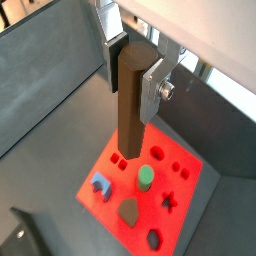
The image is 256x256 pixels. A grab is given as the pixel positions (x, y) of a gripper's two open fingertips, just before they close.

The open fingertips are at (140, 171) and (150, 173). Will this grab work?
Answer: No

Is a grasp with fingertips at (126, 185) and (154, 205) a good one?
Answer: No

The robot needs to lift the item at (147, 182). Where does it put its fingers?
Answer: [[133, 173], [155, 186]]

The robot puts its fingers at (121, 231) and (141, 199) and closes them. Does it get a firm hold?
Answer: Yes

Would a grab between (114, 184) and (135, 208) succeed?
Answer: No

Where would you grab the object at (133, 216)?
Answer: [[114, 206], [142, 216]]

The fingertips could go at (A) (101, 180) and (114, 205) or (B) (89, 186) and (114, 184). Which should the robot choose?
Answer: B

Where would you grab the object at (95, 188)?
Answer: [[97, 197], [108, 176]]

